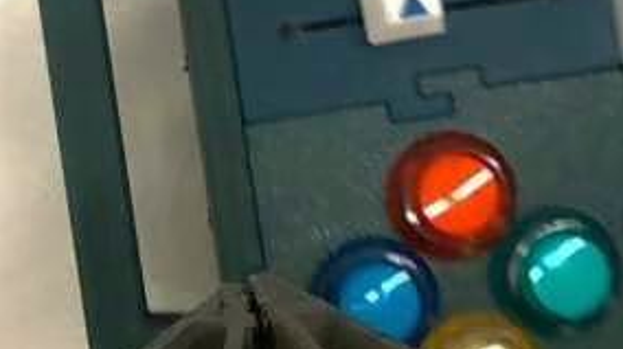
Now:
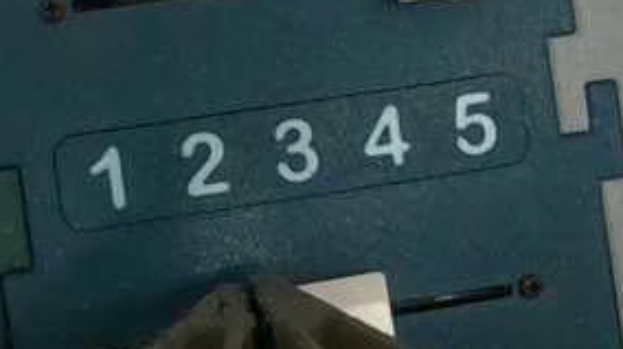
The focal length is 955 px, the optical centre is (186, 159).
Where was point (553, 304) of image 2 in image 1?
[571, 2]
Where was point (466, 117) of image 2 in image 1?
out of view
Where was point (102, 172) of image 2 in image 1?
out of view
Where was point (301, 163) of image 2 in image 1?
out of view
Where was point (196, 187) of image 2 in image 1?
out of view
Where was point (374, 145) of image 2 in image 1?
out of view
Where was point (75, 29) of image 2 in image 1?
out of view
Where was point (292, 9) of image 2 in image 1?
out of view
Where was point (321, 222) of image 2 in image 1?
out of view
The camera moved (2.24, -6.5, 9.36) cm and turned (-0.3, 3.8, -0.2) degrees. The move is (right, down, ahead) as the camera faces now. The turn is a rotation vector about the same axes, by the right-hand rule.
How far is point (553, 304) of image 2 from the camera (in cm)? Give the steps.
In image 1: (571, 2)
Lens distortion: small
Without the rotation = (571, 2) rotated by (0.3, -3.8, 0.2) degrees = (500, 2)
Disparity in y = 2 - 304 = -302 px
Pixels from centre = 2 - 159 = -157 px
Depth = (focal length * move down - pixels from centre * move ahead) / disparity = (955 * (-6.5) - (-157) * 9.36) / (-302) = (-6207.5 - (-1469.52)) / (-302) = -4737.98 / (-302) = 15.7 cm
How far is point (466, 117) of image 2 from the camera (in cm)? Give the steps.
In image 1: out of view, so can't triangulate
Estimated depth ≈ 15.5 cm
